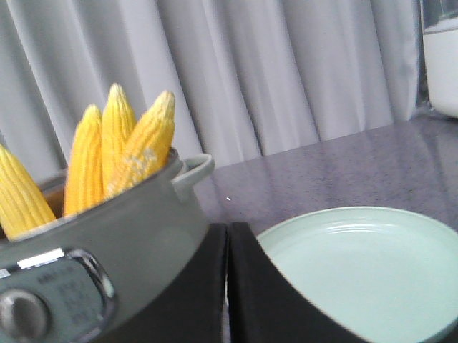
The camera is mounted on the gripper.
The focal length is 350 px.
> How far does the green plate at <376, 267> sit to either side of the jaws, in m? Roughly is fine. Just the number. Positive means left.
-0.13
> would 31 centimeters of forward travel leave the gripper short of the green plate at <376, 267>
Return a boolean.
False
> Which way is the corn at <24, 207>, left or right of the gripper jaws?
left
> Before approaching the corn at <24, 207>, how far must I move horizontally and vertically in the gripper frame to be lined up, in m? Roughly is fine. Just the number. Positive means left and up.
+0.21, -0.11
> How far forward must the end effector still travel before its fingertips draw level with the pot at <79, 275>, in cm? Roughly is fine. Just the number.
12
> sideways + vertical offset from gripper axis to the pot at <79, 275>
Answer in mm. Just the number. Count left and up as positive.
+110, -104
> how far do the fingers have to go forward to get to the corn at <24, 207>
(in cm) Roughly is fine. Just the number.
24
